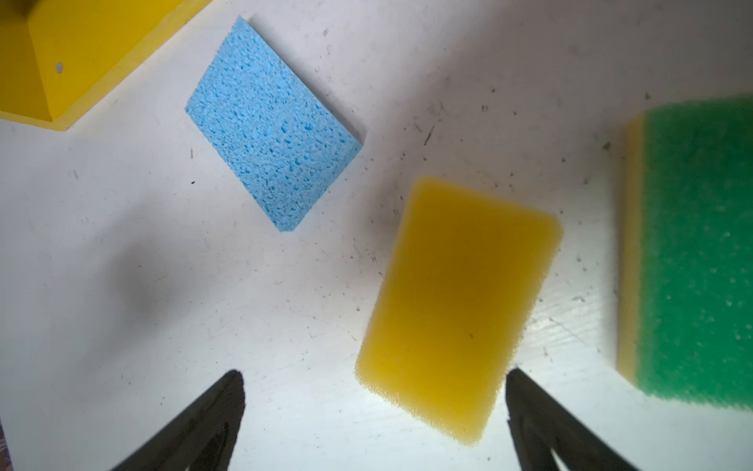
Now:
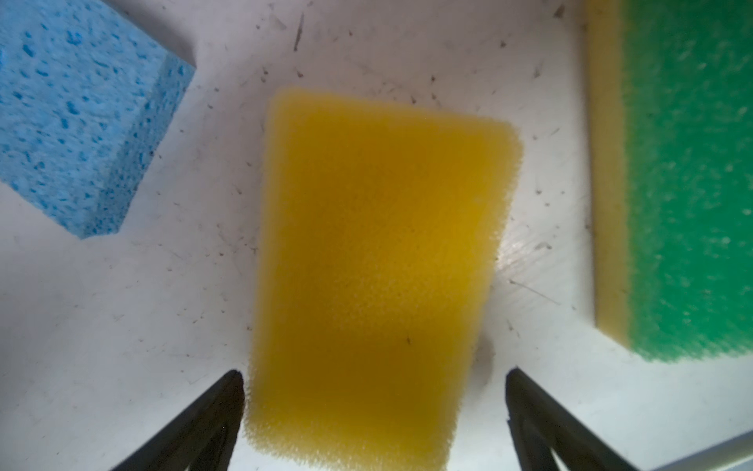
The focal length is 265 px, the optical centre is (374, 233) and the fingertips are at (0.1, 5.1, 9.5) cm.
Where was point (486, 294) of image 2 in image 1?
[526, 320]
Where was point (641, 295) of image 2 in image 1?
[644, 346]
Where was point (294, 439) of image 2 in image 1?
[384, 385]
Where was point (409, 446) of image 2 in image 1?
[458, 409]
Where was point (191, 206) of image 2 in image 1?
[340, 224]
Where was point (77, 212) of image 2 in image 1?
[283, 217]
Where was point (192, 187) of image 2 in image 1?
[343, 213]
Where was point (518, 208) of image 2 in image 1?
[561, 268]
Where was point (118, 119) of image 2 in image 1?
[320, 171]
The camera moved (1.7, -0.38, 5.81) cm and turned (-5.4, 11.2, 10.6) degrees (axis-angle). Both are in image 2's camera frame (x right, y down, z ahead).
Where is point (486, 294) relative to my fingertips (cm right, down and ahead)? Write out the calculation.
Same point in image 1: (526, 320)
Lens distortion: small, but non-square pixels can throw off triangulation
Estimated depth ≈ 10.2 cm
Right of the camera = (x - centre x) · depth / focal length = (486 - 374) · 10.2 / 265 = 4.3 cm
Down from the camera = (y - centre y) · depth / focal length = (294 - 233) · 10.2 / 265 = 2.3 cm
Offset = (right, down, depth) - fingertips = (4.3, 2.3, 10.2) - (0.1, 5.1, 9.5) = (4.2, -2.8, 0.7) cm
Between the fingers? no
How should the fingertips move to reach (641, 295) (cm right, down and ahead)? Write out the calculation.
Same point in image 1: (644, 346)
Lens distortion: small
Corrected for the turn = (644, 346) rotated by (5.4, -11.2, -10.6) degrees = (561, 265)
Disparity in x = 561 - 641 = -80 px
Pixels from centre = 561 - 374 = 187 px
Depth = (focal length · move right - pixels from centre · move ahead) / disparity = (265 · 1.7 - 187 · 5.81) / (-80) = (450.5 - 1086.47) / (-80) = -635.97 / (-80) = 7.9 cm
Right of the camera = (x - centre x) · depth / focal length = (641 - 374) · 7.9 / 265 = 8.0 cm
Down from the camera = (y - centre y) · depth / focal length = (295 - 233) · 7.9 / 265 = 1.8 cm
Offset = (right, down, depth) - fingertips = (8.0, 1.8, 7.9) - (0.1, 5.1, 9.5) = (7.9, -3.3, -1.6) cm
Between the fingers? no
